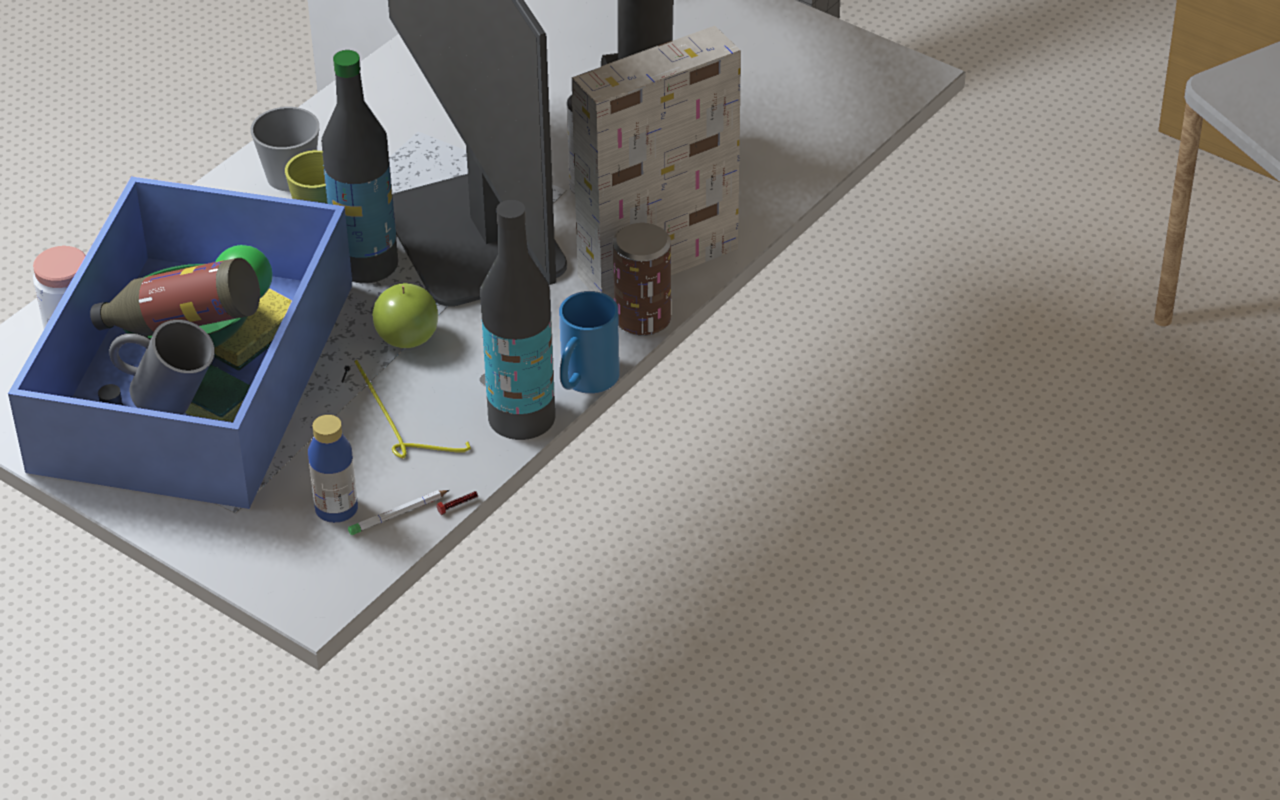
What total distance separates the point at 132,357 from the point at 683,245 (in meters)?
0.65

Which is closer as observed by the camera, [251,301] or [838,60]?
[251,301]

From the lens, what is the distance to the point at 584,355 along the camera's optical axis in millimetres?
3235

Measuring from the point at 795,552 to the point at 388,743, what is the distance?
2.199ft

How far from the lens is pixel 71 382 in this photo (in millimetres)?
3263

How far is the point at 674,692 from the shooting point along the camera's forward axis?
4.00m

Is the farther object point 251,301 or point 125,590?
point 125,590

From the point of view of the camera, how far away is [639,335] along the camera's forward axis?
10.955 ft

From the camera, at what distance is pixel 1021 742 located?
3933mm

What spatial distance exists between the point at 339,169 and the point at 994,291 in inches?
62.94

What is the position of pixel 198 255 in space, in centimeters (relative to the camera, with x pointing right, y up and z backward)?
(-52.3, 17.1, -342.6)

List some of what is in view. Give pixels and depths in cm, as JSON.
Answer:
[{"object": "monitor", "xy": [498, 132], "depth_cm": 321.5}]

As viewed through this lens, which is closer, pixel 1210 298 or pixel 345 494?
pixel 345 494

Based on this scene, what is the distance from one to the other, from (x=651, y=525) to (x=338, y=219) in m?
1.07

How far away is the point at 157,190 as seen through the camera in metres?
3.37

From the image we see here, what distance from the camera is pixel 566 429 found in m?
3.23

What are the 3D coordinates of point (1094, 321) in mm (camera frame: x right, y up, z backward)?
(716, 124, -4559)

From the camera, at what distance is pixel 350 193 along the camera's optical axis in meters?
3.32
